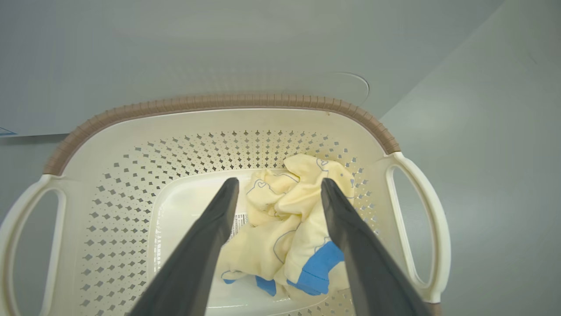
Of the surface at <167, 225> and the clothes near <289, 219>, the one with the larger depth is the surface at <167, 225>.
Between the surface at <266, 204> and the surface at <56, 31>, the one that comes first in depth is the surface at <56, 31>.
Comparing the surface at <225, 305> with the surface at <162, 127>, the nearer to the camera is the surface at <162, 127>.
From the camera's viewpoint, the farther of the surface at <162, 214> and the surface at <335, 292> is the surface at <162, 214>.
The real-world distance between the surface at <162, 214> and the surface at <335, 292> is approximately 0.22 m.
